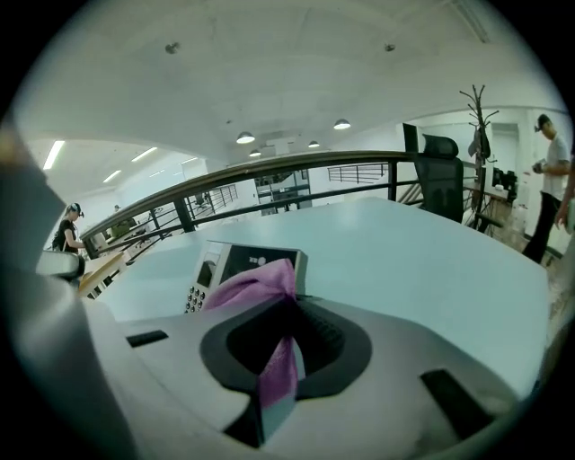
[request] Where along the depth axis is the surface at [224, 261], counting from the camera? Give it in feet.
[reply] About 0.5ft
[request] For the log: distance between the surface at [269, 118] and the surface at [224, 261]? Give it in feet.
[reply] About 17.4ft
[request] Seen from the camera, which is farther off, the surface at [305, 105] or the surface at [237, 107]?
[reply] The surface at [305, 105]
